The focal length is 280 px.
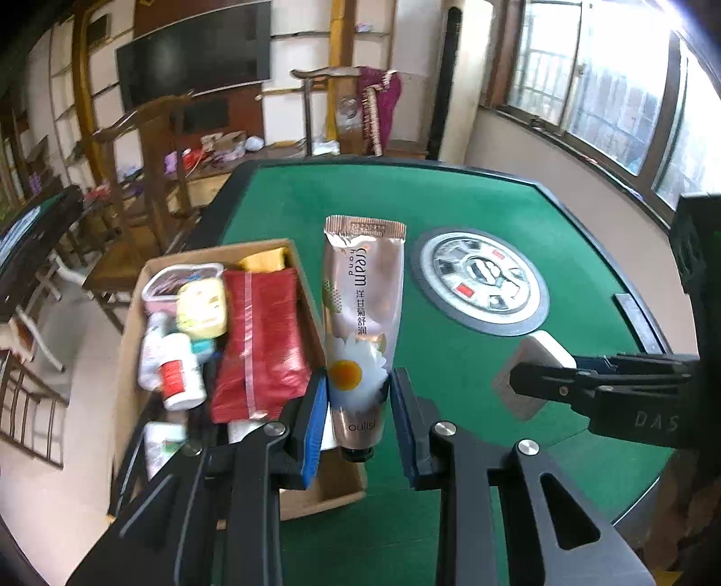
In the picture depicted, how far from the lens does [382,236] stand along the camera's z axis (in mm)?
107

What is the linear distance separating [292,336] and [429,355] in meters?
0.14

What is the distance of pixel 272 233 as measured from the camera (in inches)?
16.11

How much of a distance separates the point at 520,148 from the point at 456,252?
5.228ft

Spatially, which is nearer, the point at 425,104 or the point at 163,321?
the point at 163,321

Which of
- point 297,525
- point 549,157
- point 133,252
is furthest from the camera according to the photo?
point 549,157

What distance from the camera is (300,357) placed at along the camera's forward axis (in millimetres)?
221

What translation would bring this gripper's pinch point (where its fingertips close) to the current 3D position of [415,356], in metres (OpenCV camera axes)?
(0.058, 0.021, 0.153)

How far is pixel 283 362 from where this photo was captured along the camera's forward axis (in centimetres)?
20.9

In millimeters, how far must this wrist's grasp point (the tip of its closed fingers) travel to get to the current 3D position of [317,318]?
139

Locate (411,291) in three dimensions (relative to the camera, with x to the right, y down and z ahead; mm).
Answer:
(64, -16, 345)

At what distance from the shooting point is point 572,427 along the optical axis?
0.22m

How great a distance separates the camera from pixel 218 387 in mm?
184

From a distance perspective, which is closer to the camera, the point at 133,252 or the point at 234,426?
the point at 234,426

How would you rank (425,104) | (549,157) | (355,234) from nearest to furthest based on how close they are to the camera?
(355,234) < (549,157) < (425,104)

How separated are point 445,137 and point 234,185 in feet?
5.61

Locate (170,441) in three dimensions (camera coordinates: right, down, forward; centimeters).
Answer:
(-14.8, 10.7, 15.8)

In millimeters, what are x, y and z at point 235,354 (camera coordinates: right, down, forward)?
(-99, 40, 202)

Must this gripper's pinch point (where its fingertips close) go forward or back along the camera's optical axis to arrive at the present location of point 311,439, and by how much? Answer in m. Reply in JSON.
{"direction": "back", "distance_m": 0.055}

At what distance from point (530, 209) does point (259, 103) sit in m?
2.04

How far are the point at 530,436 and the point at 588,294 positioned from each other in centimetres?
32.0

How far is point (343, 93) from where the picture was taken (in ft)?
2.98

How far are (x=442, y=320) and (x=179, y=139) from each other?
1.00 metres

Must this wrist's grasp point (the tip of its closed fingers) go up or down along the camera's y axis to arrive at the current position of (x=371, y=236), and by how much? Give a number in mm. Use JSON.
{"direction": "up", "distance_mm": 62}

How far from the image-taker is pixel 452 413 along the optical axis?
0.24 m

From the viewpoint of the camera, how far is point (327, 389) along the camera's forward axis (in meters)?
0.11

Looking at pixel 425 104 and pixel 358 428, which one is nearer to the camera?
pixel 358 428
